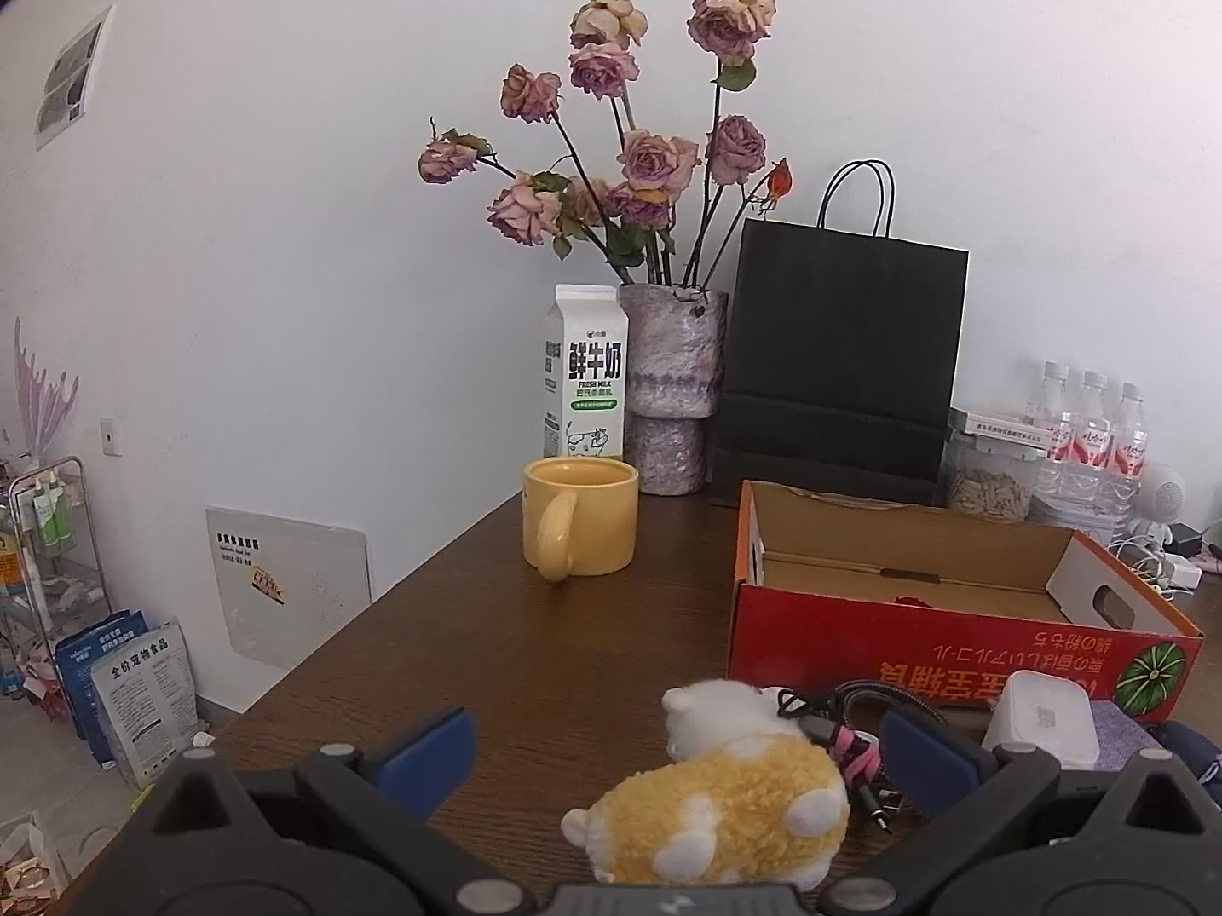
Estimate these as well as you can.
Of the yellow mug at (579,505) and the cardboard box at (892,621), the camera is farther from the yellow mug.
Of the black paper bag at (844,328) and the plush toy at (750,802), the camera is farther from the black paper bag.
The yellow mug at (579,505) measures 9.1 cm across.
